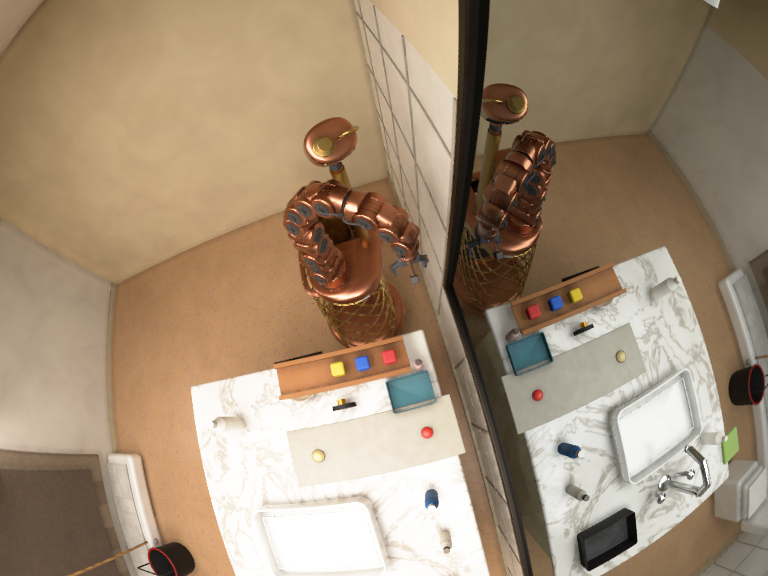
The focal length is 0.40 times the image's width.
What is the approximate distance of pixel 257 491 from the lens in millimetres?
1132

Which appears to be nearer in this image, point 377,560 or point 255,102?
point 377,560

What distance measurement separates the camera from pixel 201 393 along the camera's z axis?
4.374 ft

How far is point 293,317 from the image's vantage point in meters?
2.400

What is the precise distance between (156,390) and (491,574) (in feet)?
10.870

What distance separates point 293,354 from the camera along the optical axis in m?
2.292

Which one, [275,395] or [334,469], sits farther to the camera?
[275,395]

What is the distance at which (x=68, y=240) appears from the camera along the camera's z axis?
1.944 meters

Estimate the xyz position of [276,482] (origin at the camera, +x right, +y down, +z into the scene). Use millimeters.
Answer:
(-483, 874, 1143)

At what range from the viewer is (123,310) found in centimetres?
272.9

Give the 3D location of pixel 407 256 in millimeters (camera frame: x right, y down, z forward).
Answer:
(71, -95, 929)

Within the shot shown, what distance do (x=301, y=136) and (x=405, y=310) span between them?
5.038ft

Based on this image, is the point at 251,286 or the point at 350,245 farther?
the point at 251,286

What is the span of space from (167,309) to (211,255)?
0.742 m

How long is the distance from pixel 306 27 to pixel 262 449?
2.246 m

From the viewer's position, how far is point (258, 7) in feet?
3.582

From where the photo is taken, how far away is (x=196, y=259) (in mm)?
2773

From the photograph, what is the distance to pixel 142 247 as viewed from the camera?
99.79 inches

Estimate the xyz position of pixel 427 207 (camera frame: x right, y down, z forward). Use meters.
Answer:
(0.199, -0.368, 1.374)

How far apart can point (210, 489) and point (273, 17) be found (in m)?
2.531

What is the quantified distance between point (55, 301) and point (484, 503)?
4312 mm
